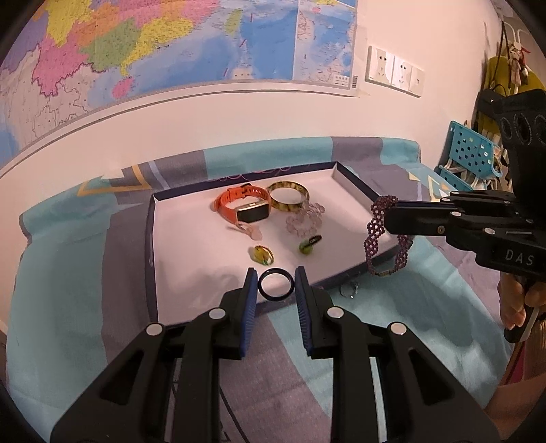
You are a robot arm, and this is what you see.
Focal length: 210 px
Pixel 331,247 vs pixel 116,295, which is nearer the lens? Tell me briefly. Should be pixel 116,295.
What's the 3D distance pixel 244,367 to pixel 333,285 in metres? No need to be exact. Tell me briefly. Roughly 0.11 m in a straight line.
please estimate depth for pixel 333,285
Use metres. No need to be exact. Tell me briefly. It's roughly 0.19 m from the lens.
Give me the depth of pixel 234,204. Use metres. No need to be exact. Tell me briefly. 0.28 m.
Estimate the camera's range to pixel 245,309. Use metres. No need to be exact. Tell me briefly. Approximately 0.08 m.
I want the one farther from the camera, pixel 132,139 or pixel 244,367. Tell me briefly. Pixel 132,139 is the farther one.
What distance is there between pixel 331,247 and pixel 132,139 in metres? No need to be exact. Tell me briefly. 0.33 m
